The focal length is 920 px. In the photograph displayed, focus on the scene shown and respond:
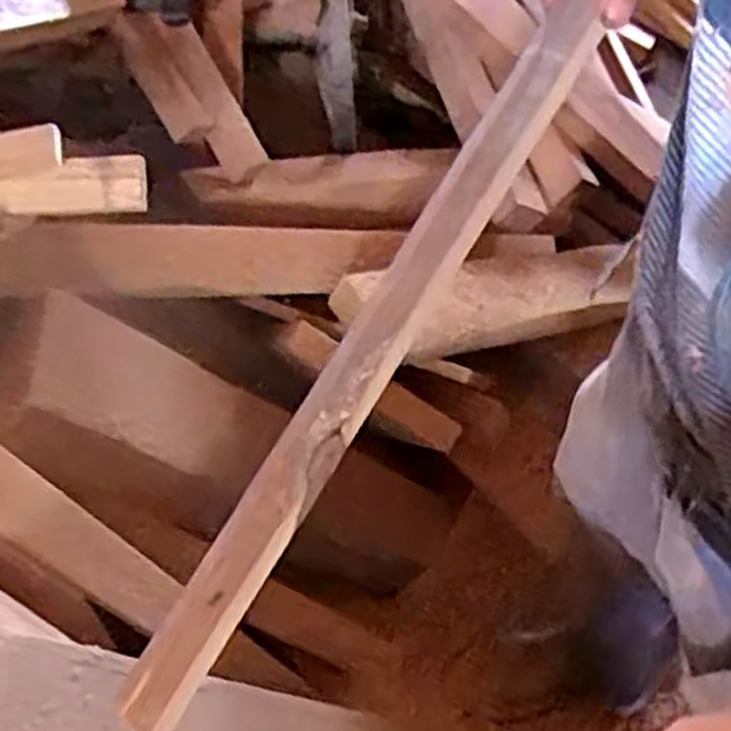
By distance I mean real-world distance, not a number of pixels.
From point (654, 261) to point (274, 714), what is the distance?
0.692m

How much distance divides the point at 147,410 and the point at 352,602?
467 mm

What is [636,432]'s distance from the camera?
0.649 metres

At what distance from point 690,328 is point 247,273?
68.0cm

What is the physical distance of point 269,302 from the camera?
1021mm

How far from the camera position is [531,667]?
1.208 meters

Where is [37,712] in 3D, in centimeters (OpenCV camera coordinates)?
(-22.9, 24.3, 66.2)

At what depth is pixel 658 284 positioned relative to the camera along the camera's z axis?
41.8 cm

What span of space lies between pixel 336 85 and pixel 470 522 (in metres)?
0.616

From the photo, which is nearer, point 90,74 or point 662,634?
point 90,74

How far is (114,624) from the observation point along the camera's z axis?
83.2cm

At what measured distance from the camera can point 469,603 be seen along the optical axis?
124.5 cm

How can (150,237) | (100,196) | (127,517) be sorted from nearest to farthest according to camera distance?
1. (100,196)
2. (127,517)
3. (150,237)

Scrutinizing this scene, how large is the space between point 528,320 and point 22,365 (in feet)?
1.731

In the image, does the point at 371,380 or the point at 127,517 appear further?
the point at 127,517

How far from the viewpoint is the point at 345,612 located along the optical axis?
1209 mm

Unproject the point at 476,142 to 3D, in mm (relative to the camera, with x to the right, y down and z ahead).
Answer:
(68, -137, 560)

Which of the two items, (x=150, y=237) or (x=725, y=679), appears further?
(x=150, y=237)

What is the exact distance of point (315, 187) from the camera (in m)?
1.007

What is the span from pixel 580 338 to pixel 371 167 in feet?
1.125

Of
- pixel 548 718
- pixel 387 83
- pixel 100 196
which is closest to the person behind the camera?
pixel 100 196

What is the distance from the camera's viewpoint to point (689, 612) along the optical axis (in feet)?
1.884

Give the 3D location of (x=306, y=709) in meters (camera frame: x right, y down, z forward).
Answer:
(-0.060, 0.355, 0.965)
